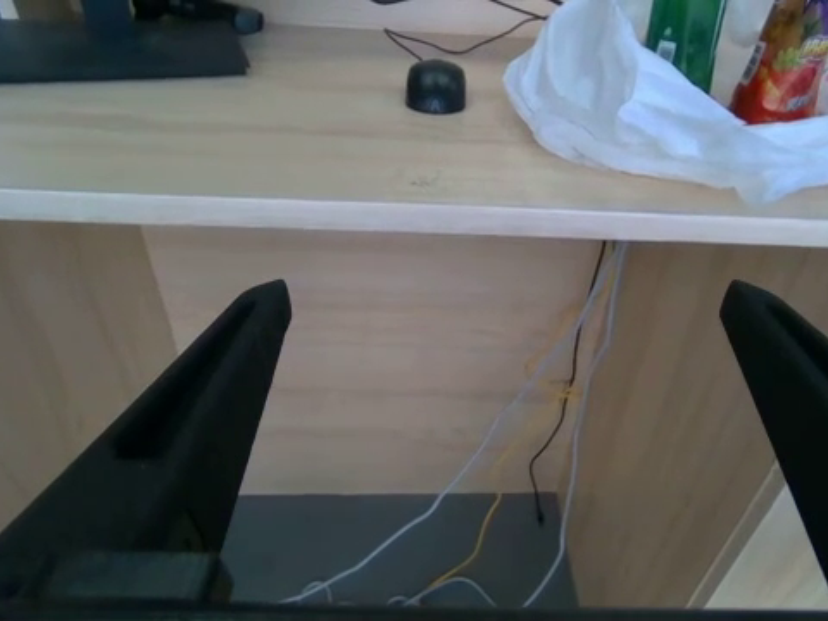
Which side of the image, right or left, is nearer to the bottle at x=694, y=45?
Right
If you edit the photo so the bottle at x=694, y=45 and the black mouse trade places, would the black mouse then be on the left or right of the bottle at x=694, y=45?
Right
